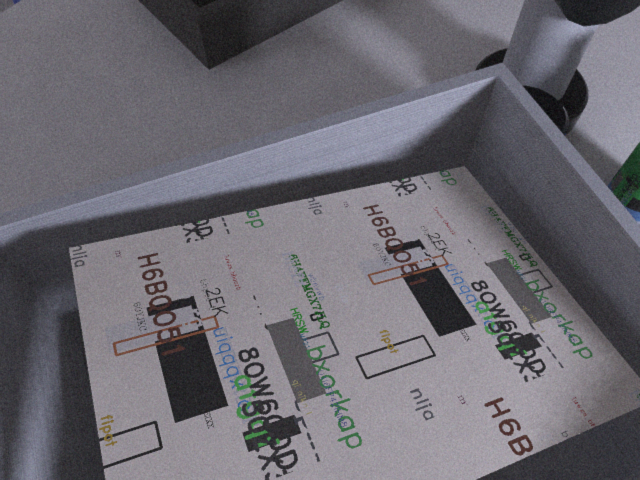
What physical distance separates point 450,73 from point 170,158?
1.136 ft

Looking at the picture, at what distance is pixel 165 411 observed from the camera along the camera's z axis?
0.913 feet

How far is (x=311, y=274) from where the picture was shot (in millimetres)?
348

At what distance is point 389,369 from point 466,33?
1.757 ft

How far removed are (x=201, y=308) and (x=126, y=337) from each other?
0.044m

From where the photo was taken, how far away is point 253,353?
306 millimetres

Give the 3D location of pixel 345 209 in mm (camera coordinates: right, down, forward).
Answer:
(18, -22, 390)

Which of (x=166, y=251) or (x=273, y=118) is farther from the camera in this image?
(x=273, y=118)

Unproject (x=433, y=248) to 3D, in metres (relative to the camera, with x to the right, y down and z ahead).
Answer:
(0.078, 0.006, 0.375)

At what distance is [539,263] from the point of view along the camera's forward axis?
1.238ft

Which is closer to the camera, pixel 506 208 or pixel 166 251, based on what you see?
pixel 166 251

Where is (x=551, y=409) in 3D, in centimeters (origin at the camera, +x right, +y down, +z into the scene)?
(13.0, 9.5, 30.5)

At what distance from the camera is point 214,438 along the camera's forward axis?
27.2 centimetres

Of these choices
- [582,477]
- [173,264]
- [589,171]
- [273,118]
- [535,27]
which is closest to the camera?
[173,264]

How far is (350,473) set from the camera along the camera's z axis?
26.9 cm

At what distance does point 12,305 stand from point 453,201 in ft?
1.035

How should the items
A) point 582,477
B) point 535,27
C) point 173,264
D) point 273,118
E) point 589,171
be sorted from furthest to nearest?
point 273,118, point 535,27, point 582,477, point 589,171, point 173,264

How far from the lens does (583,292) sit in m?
0.402

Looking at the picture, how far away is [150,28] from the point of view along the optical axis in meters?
0.706

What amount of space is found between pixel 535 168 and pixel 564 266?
78 millimetres

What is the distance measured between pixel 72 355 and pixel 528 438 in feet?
1.152

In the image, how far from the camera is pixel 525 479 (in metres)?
0.421

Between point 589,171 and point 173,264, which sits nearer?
point 173,264
